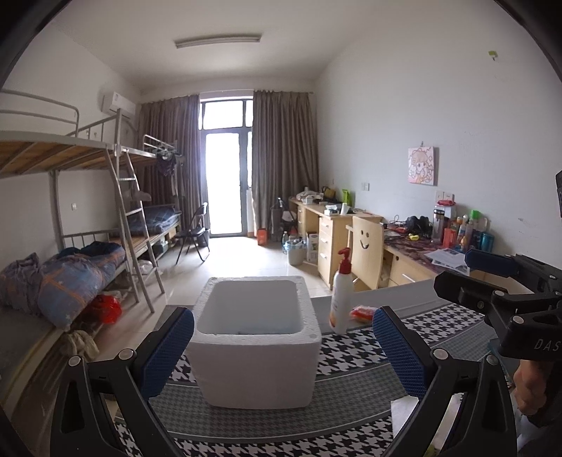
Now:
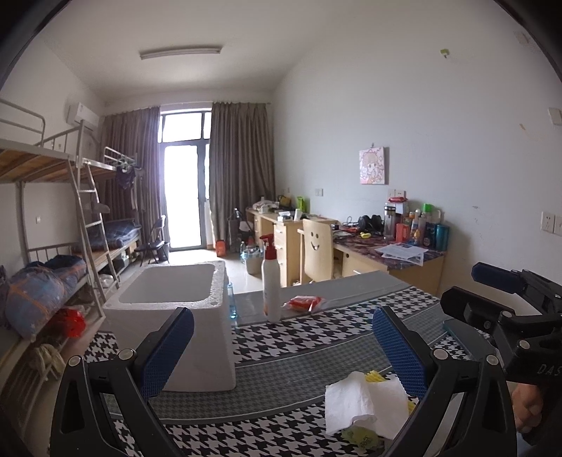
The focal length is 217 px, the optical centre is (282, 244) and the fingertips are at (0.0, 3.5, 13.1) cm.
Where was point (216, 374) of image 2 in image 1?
[295, 393]
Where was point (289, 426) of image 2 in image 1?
[360, 440]
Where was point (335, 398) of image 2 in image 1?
[401, 414]
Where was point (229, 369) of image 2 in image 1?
[309, 390]
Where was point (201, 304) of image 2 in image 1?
[298, 338]
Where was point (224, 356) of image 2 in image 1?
[309, 379]
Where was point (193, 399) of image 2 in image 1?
[267, 416]
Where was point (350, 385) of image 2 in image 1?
[414, 401]
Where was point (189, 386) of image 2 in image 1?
[263, 404]
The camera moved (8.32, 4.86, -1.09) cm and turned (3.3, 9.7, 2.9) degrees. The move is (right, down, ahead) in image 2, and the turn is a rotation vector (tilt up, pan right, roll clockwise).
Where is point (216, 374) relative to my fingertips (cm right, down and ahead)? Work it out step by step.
Same point in image 1: (295, 393)
Lens distortion: too large to triangulate
Depth by eye ≈ 25.9 cm
Right of the camera ≈ -9.4 cm
Down from the camera ≈ 18.5 cm
From the fingertips = (right, down, depth) - fingertips = (-9.4, 18.5, 25.9) - (0.0, 3.5, 13.1) = (-9.4, 15.0, 12.8) cm
Is that point where the fingertips would close? no
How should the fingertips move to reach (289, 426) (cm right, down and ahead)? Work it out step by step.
Same point in image 1: (360, 440)
Lens distortion: too large to triangulate
Depth by eye ≈ 21.2 cm
Right of the camera ≈ 1.0 cm
Down from the camera ≈ 24.1 cm
From the fingertips = (right, down, depth) - fingertips = (1.0, 24.1, 21.2) - (0.0, 3.5, 13.1) = (1.0, 20.6, 8.1) cm
Is that point where the fingertips would close? no
